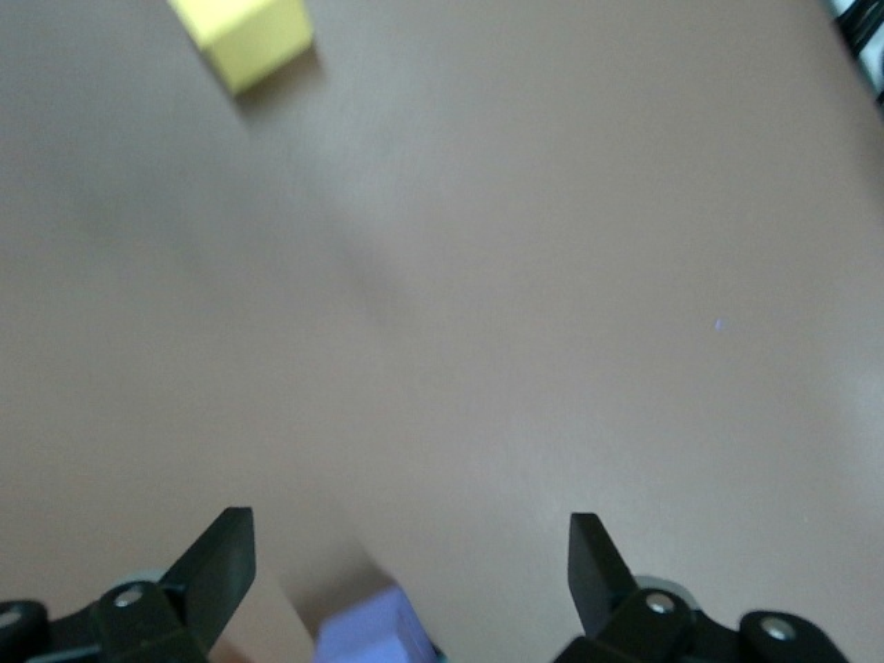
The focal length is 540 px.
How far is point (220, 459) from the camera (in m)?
0.356
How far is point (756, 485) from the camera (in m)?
0.377
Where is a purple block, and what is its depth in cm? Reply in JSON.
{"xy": [376, 631], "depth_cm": 31.8}
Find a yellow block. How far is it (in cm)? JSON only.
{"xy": [246, 37], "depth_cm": 31.1}
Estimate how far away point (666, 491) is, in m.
0.374
